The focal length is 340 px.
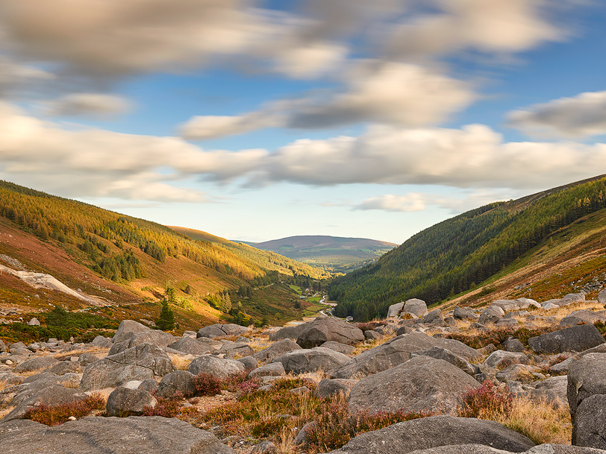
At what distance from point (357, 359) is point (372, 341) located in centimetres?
1592

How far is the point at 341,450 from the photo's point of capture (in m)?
6.99

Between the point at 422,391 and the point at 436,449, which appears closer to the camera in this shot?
the point at 436,449

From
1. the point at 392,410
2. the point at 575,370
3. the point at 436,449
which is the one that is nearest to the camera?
the point at 436,449

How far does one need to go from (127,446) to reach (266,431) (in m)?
4.27

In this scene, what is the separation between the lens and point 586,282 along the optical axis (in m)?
62.9

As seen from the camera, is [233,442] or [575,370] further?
[233,442]

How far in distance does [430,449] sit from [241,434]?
7.66m

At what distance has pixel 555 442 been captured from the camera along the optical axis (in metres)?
7.54

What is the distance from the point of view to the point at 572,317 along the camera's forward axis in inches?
971

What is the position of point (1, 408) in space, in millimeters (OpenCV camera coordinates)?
(-14119, 8597, 16984)

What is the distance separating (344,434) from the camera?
8.94 m

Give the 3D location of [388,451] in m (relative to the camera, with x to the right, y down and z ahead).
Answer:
(1.72, 4.49, 6.71)

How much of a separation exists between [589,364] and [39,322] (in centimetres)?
8349

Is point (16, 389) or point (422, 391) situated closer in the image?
point (422, 391)

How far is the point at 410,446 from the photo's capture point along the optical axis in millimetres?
6793

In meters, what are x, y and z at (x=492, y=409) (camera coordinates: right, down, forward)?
(5.45, 5.26, 9.48)

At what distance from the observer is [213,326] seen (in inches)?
2476

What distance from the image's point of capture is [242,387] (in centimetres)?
1782

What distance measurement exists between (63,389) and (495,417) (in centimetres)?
1741

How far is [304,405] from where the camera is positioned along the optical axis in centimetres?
1259

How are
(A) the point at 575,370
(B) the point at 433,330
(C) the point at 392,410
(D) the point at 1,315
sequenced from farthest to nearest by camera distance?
(D) the point at 1,315
(B) the point at 433,330
(C) the point at 392,410
(A) the point at 575,370

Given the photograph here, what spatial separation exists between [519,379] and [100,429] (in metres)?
16.6
